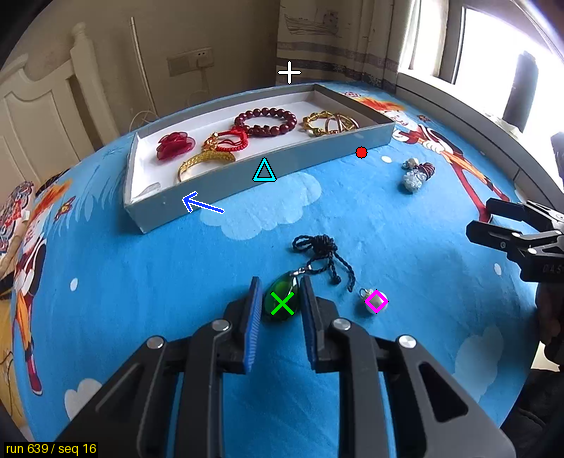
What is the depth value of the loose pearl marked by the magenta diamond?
~11.1 cm
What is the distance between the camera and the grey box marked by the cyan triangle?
~17.3 cm
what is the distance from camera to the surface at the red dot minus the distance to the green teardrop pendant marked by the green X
~10.0 cm
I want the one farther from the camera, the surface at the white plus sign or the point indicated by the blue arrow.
The surface at the white plus sign
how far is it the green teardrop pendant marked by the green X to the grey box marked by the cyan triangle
~10.8 cm
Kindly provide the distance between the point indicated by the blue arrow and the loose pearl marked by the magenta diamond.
~15.0 cm
